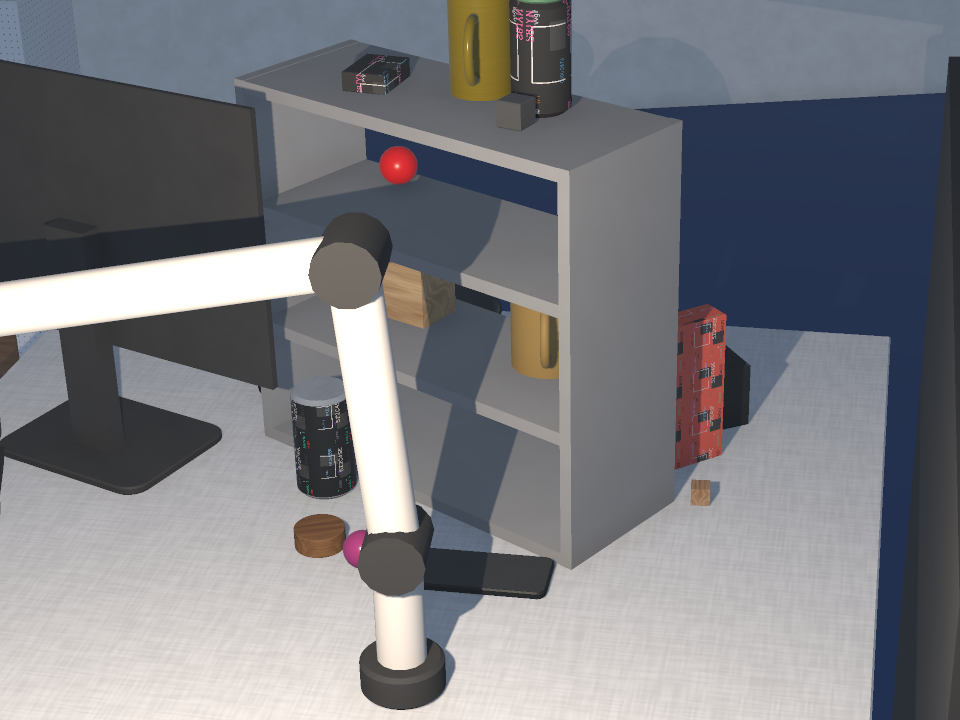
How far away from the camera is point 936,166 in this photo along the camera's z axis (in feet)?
16.216

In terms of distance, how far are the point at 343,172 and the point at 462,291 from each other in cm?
34.3

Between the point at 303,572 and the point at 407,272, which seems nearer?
the point at 303,572

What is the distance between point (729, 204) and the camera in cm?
474.2

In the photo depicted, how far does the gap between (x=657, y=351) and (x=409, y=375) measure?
0.264m

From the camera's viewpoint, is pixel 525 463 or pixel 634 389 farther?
pixel 525 463

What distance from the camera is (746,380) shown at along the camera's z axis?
7.153 ft

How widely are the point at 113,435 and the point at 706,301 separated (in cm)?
227.1

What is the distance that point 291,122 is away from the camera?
6.842 ft

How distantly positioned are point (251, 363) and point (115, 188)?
0.237 metres

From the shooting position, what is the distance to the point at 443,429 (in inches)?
86.08

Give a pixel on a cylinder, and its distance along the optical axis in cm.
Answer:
(319, 535), 197.0 cm

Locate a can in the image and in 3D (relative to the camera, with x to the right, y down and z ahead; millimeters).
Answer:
[322,438], at (-169, 84, 2040)

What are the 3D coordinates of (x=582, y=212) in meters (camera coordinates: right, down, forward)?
(0.096, -0.138, 1.780)

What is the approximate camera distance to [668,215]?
6.206ft

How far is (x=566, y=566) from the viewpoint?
1.941m

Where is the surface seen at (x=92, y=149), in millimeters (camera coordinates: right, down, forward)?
(-413, -225, 2023)

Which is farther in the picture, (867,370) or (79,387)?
(867,370)

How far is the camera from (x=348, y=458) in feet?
6.783
